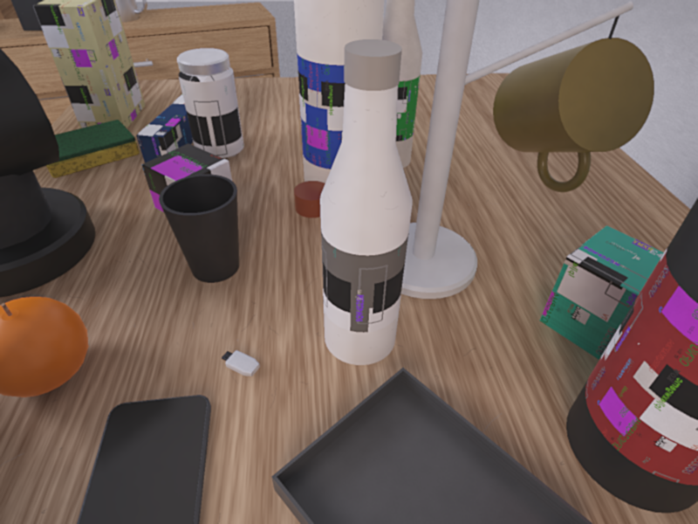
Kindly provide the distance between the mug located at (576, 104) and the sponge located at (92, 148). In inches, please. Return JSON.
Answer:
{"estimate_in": 21.7}
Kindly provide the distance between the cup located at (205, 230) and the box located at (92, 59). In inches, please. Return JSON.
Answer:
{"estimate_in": 15.7}
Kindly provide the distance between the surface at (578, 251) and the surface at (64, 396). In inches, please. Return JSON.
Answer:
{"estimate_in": 16.1}
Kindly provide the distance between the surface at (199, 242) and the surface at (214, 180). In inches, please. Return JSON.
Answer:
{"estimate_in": 2.5}
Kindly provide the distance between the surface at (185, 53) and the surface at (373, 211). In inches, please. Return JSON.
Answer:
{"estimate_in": 16.4}
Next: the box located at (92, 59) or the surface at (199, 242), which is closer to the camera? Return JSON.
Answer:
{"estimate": "surface at (199, 242)"}
